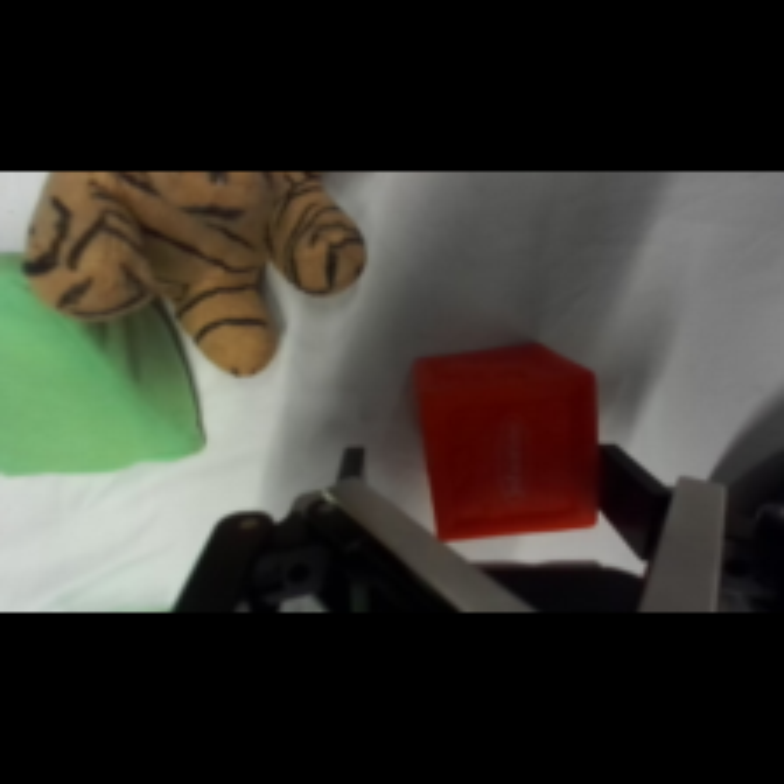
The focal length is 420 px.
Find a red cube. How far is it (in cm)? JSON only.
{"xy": [509, 435], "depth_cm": 14.0}
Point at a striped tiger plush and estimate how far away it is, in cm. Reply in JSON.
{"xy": [103, 246], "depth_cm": 10.3}
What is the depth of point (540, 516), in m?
0.15
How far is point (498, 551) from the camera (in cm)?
20.6
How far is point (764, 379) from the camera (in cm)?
18.5
